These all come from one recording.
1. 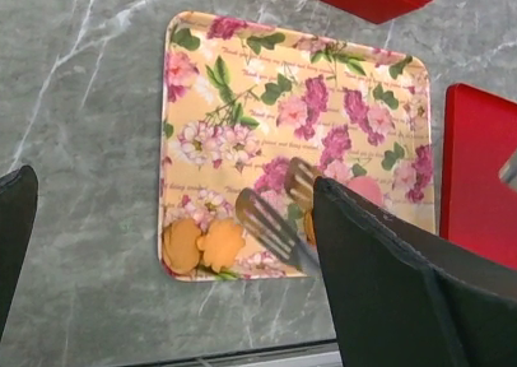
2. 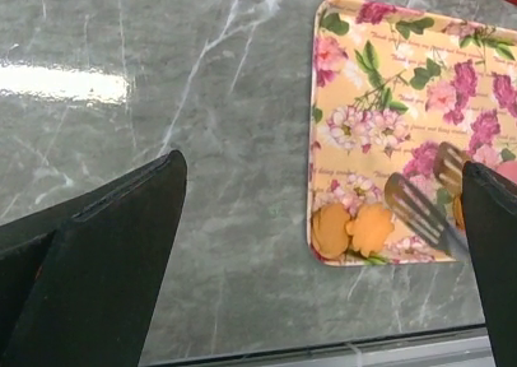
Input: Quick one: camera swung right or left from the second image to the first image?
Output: Right.
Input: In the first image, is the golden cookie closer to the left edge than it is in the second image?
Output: Yes.
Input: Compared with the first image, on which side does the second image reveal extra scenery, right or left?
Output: Left.
